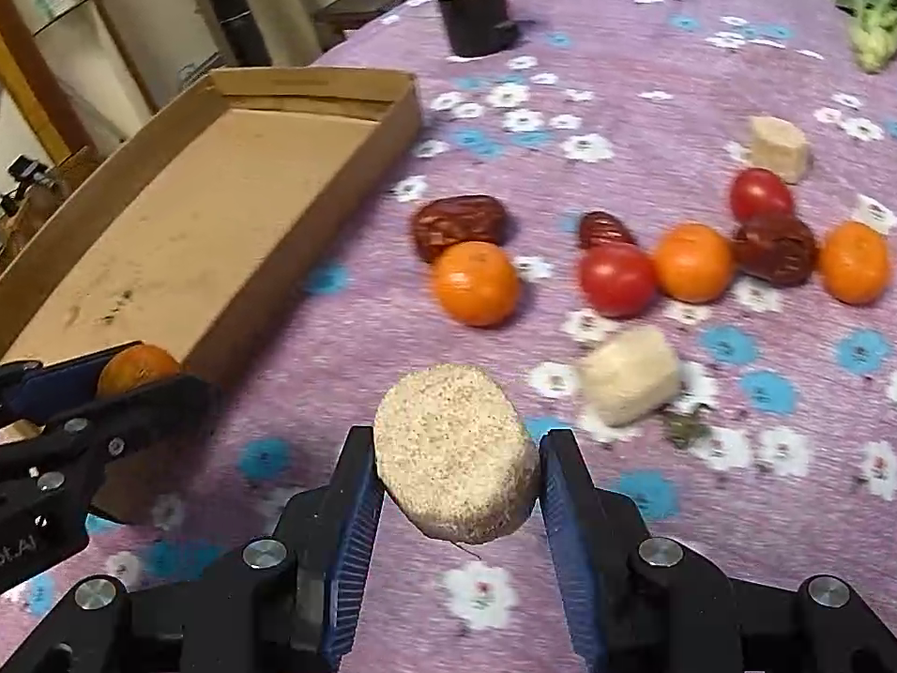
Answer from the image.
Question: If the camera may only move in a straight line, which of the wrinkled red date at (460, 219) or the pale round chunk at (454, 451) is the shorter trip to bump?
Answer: the pale round chunk

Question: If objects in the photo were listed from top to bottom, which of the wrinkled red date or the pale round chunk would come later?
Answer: the pale round chunk

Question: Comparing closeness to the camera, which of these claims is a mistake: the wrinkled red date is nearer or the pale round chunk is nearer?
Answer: the wrinkled red date is nearer

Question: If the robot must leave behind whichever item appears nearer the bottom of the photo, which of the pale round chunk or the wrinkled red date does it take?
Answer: the wrinkled red date

